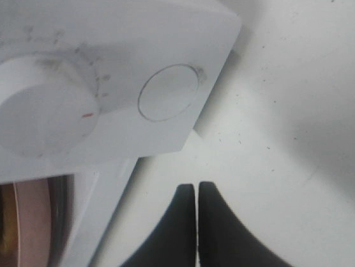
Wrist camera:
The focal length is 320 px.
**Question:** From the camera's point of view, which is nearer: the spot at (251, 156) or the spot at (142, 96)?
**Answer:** spot at (142, 96)

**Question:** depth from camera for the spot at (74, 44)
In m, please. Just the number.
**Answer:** 0.118

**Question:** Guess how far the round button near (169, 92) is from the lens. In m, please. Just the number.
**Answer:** 0.160

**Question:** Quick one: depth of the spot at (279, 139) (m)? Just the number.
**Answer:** 0.165

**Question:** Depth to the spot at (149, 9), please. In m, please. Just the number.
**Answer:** 0.124

